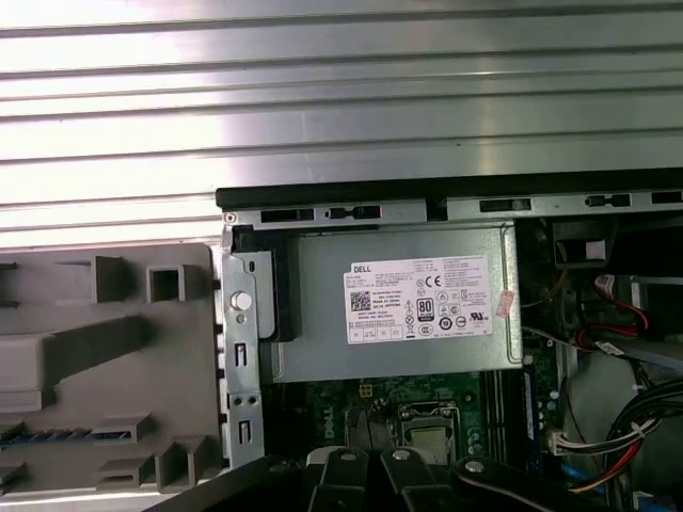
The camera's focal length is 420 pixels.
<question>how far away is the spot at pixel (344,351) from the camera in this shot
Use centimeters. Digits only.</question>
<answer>22.1</answer>
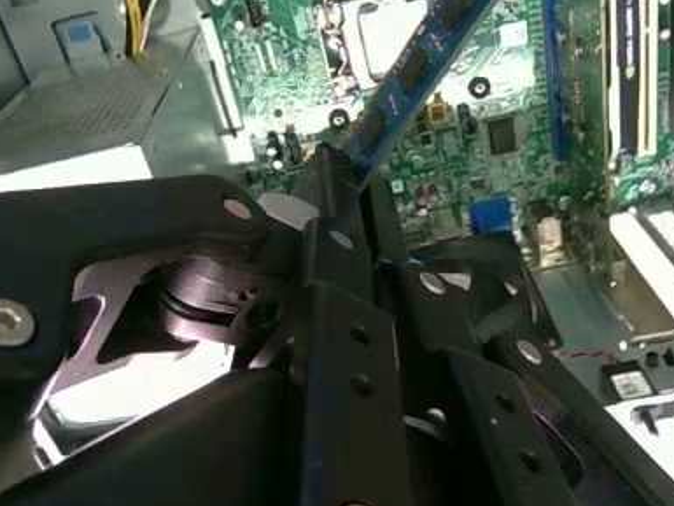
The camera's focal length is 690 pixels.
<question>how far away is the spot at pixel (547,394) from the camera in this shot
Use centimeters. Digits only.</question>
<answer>11.2</answer>
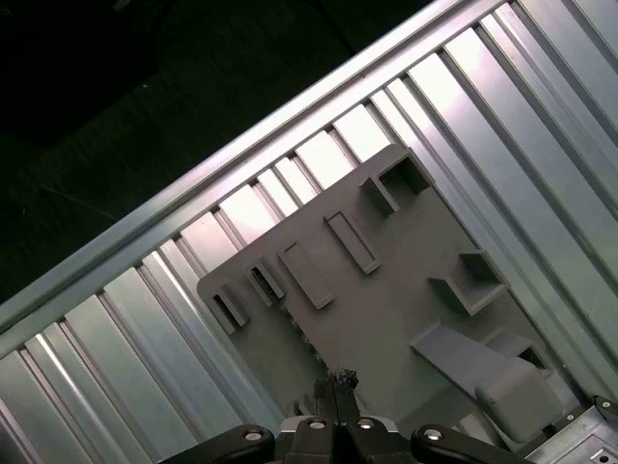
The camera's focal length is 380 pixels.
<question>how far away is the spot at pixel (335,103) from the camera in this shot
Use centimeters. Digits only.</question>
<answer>32.6</answer>
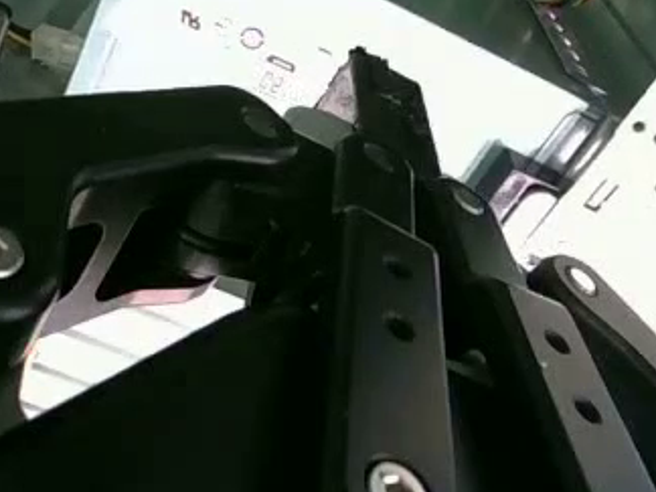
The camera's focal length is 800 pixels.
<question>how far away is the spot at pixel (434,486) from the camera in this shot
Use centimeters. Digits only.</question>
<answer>6.9</answer>
